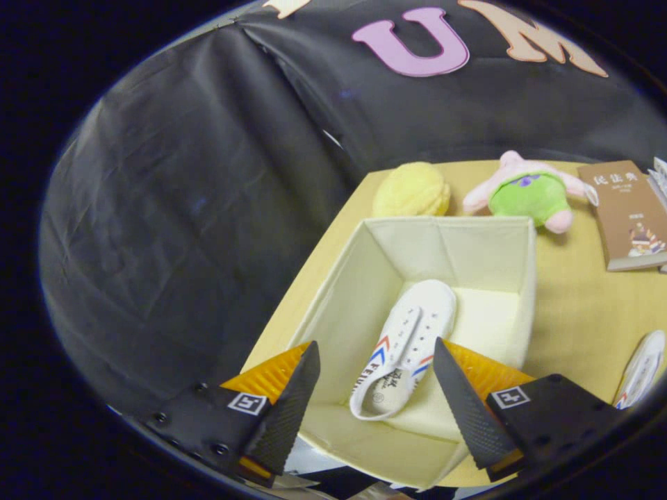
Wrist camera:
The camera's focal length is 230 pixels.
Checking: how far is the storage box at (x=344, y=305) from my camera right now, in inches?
10.0 in from the camera.
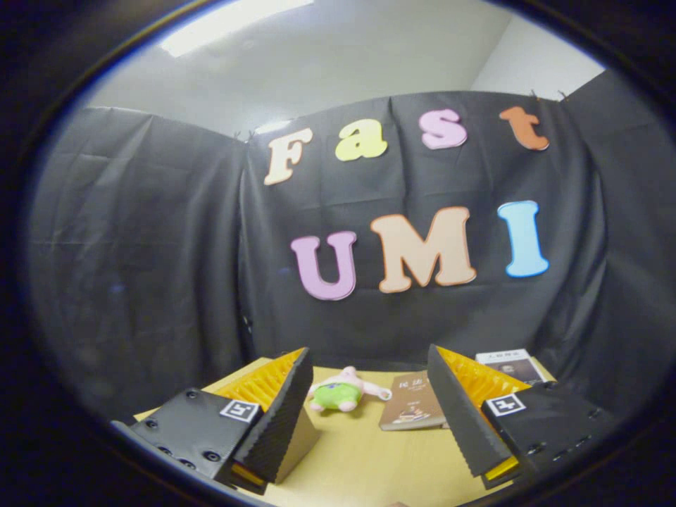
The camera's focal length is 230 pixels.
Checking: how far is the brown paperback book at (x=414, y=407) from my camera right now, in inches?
16.6 in from the camera.
